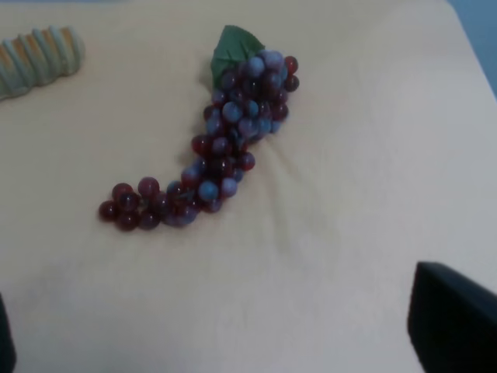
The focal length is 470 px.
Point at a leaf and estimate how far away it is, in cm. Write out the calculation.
Position in the image: (237, 46)
Endpoints: (210, 66), (249, 33)
Apparent size = √((249 − 210)² + (66 − 33)²) = 51 px
True size ≈ 5.1 cm
Distance = focal length × true size ÷ apparent size = 470 × 5.1 ÷ 51 = 47.0 cm
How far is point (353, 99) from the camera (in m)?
0.508
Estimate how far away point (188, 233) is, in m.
0.418
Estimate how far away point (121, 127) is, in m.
0.487
